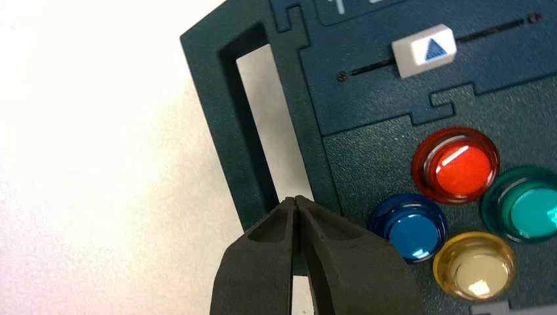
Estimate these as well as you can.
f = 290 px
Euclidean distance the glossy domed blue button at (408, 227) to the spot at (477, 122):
1.9 in
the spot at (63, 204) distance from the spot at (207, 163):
5.3 in
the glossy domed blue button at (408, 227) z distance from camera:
4.4 in
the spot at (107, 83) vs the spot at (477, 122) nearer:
the spot at (477, 122)
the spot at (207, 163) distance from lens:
8.4 in
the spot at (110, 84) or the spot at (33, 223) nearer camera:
the spot at (110, 84)
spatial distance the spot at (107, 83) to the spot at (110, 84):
0.1 in
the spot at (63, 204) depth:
9.3 in
